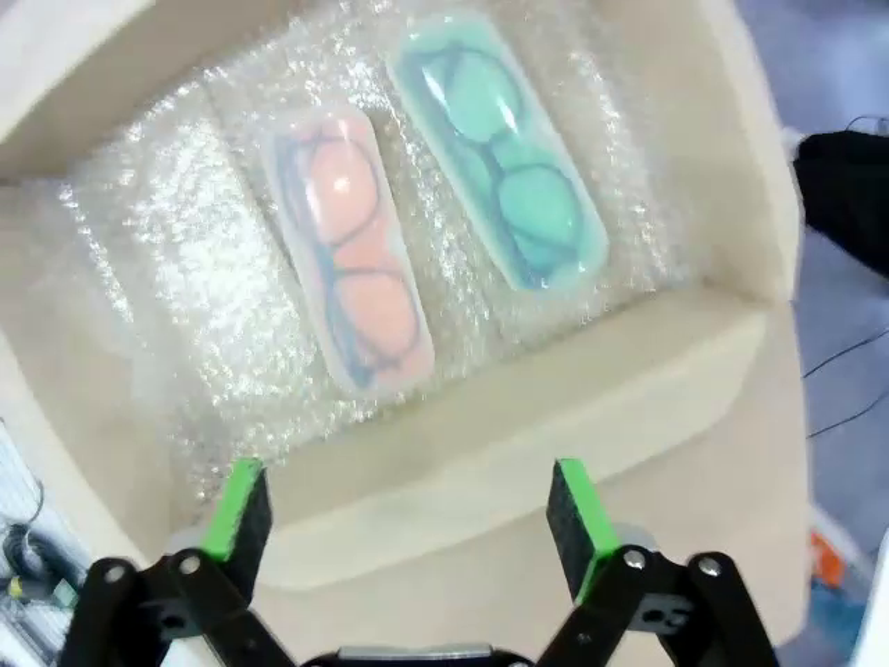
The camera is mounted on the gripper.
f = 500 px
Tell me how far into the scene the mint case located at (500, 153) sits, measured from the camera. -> Roughly 243 millimeters.
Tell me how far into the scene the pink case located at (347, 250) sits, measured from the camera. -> Roughly 279 millimeters.
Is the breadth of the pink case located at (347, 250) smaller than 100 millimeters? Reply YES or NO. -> YES
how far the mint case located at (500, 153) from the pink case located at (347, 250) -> Looks like 101 millimeters.
